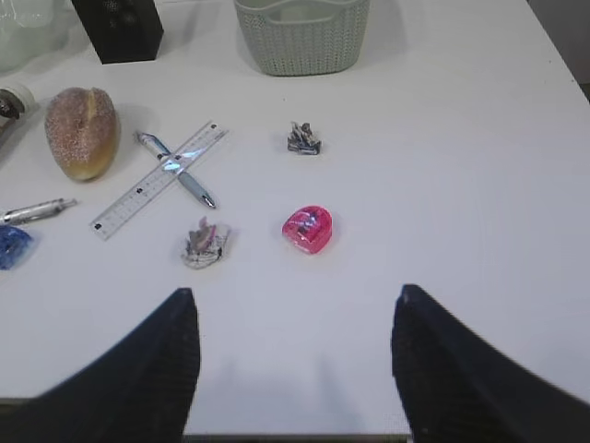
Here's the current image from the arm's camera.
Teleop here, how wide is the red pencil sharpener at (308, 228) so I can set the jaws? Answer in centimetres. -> 3.7 centimetres
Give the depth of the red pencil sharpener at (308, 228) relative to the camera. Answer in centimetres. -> 38.0 centimetres
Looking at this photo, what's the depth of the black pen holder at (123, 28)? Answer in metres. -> 0.555 metres
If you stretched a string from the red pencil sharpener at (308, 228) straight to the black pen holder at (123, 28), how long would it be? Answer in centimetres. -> 36.6 centimetres
